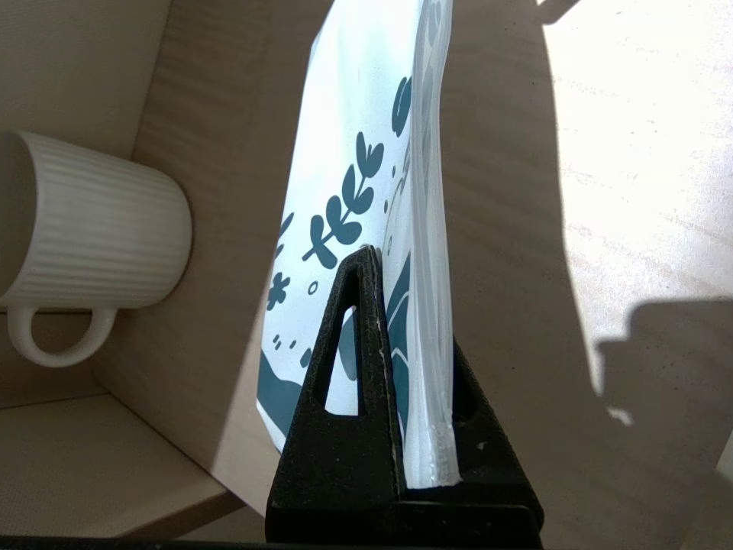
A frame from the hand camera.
Tell me if the surface at column 470, row 81 is farther away than the surface at column 216, row 380. Nope.
Which one is deeper in the image, the white mug @ column 74, row 230 or the surface at column 710, row 218? The white mug @ column 74, row 230 is farther.
what is distance of the surface at column 527, row 147 to the camera Close to 8.1 inches.
Distance from camera: which is greater, the surface at column 726, row 520 or the surface at column 683, row 209? Looks like the surface at column 726, row 520.
does the surface at column 666, row 109 exceed 5 inches in distance from the camera Yep.
